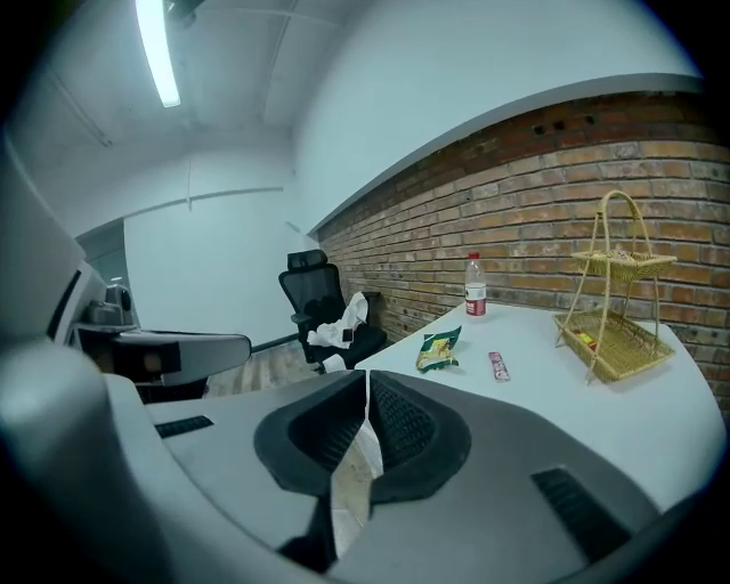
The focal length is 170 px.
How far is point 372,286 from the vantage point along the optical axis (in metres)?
1.326

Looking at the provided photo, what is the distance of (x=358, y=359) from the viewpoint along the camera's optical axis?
1011mm

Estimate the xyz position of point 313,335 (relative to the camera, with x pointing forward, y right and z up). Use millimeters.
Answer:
(1156, -381, -331)

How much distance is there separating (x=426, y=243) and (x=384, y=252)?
1.094 feet

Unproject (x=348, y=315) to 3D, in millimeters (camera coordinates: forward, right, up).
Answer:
(1343, -152, -211)

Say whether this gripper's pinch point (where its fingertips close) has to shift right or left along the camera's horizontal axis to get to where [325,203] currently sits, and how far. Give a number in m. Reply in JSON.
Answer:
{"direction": "left", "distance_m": 0.356}

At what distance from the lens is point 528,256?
46.5 cm

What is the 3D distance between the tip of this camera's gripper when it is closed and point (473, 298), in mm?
487

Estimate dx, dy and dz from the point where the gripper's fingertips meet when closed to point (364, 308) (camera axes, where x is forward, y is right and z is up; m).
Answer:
(1.150, -0.018, -0.093)

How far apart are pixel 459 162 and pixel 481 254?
39.2 cm

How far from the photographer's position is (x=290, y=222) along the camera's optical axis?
2.043 metres

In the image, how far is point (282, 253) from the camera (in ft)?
6.697

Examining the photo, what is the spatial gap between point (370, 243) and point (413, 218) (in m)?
0.429

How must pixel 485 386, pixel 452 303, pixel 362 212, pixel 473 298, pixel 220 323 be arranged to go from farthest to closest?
pixel 220 323, pixel 362 212, pixel 452 303, pixel 473 298, pixel 485 386

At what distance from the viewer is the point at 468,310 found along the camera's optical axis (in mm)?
494

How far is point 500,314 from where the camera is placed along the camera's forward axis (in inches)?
20.18

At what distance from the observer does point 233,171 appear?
5.169 ft

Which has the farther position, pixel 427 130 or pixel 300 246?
pixel 300 246

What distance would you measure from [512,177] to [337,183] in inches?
43.26

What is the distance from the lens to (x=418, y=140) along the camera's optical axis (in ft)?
1.844

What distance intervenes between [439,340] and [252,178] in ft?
8.401

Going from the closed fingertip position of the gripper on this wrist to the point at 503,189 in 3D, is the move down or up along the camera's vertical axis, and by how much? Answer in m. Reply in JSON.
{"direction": "up", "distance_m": 0.402}

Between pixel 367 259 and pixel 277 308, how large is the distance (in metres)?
1.480

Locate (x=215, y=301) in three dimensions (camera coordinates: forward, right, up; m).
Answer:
(1.681, -1.826, -0.158)

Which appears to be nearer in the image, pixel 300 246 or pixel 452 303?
pixel 452 303

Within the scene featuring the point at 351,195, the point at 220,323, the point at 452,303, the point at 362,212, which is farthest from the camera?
the point at 220,323

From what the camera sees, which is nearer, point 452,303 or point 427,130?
point 427,130
